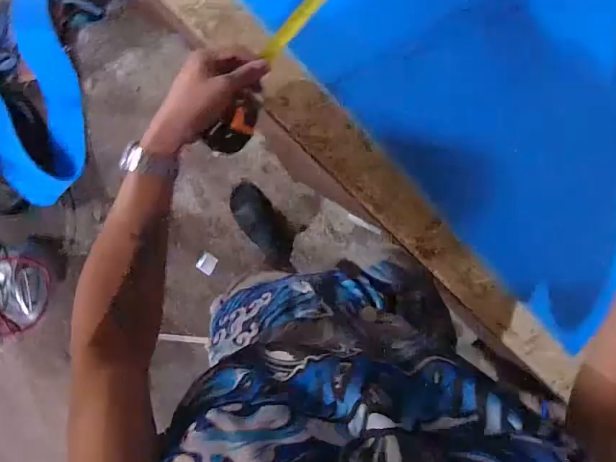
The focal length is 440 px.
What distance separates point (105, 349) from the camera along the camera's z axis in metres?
0.311

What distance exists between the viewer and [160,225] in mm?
380

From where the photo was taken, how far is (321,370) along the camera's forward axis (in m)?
0.323

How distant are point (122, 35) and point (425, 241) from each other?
1.264 meters

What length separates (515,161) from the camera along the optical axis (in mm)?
477

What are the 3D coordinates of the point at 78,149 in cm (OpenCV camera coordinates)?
(-75.7, -23.7, 128.8)

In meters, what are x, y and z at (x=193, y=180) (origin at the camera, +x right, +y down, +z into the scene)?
(-0.379, -0.157, 1.424)

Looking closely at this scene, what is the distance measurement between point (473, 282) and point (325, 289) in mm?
203

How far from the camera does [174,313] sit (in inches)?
54.40

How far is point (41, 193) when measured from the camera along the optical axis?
47.34 inches

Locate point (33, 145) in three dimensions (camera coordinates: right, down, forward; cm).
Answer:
(-90.4, -23.7, 122.1)

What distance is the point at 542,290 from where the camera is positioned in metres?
0.509

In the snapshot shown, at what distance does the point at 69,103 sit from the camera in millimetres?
1268

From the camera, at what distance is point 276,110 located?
503 millimetres

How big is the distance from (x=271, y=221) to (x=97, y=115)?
683mm
